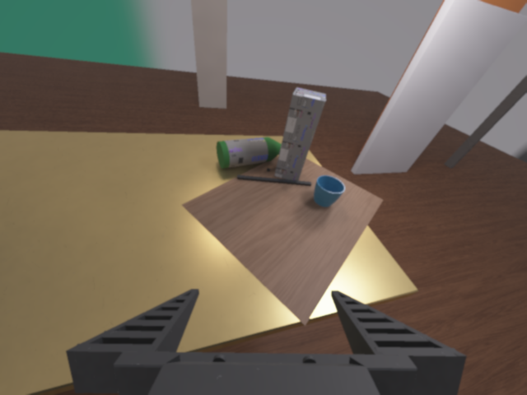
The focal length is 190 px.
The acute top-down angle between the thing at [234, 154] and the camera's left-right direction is 26 deg.
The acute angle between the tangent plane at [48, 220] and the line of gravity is 90 deg.
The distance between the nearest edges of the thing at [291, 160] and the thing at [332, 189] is 5.1 cm.
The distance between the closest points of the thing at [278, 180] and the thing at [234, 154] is 2.9 cm.
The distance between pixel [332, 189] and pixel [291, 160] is 12.5 cm.
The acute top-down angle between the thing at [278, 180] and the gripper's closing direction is 2 deg.
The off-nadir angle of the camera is 47 deg.
